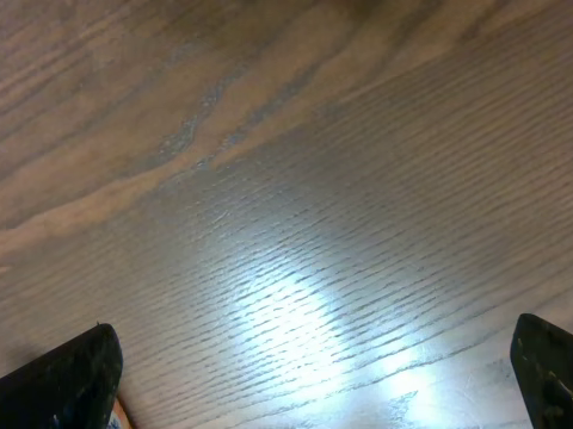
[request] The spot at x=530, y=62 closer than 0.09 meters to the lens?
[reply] no
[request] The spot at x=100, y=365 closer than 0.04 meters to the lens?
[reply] no
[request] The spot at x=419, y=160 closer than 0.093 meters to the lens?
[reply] no
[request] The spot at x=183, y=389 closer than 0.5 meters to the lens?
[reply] yes
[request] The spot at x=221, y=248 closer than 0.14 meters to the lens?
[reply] no
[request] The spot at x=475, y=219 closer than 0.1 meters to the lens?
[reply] no
